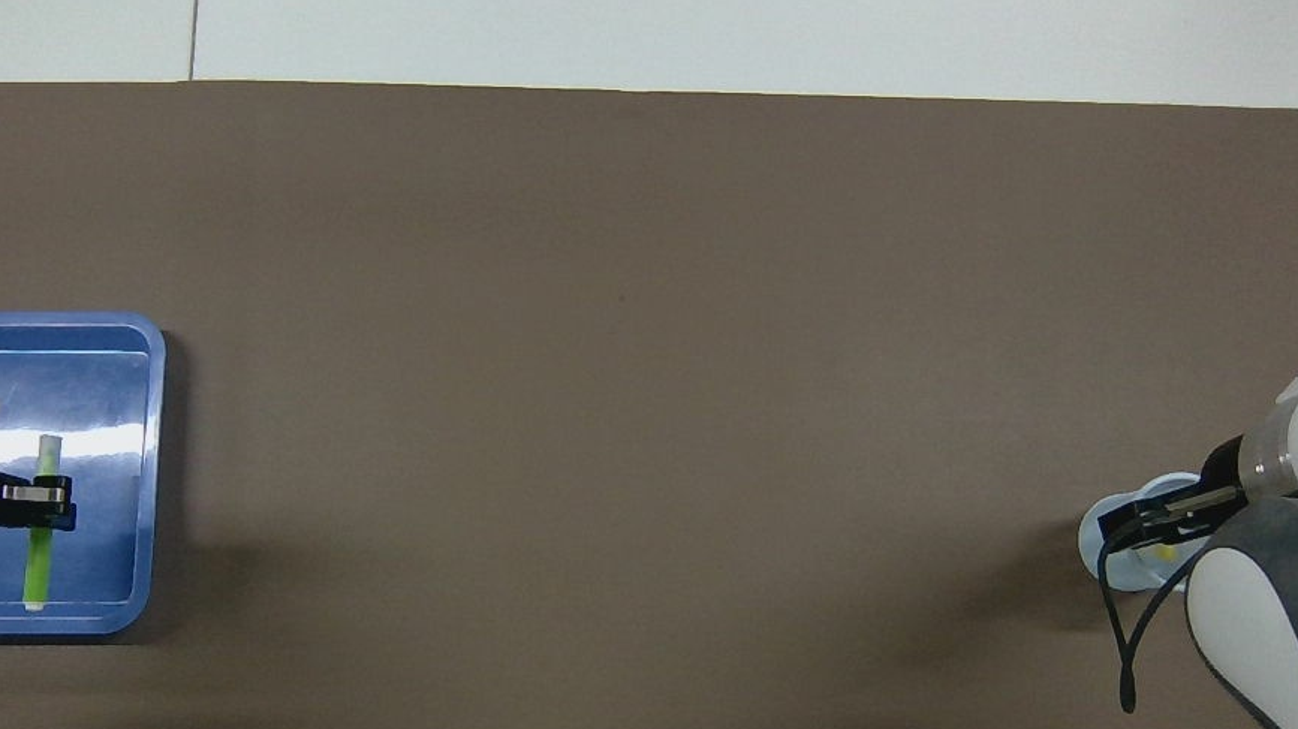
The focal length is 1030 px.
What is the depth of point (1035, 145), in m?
0.933
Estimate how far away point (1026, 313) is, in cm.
90.7
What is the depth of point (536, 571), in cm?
87.2
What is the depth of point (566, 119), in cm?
93.1
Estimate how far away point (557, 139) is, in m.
0.931
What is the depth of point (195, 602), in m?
0.857
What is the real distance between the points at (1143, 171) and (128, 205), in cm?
91.1
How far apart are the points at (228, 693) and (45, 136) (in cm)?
52.9
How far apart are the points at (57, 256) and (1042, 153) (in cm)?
88.4
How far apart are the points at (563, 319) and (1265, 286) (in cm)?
62.8
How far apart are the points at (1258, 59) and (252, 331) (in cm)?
94.6
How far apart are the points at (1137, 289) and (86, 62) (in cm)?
96.9
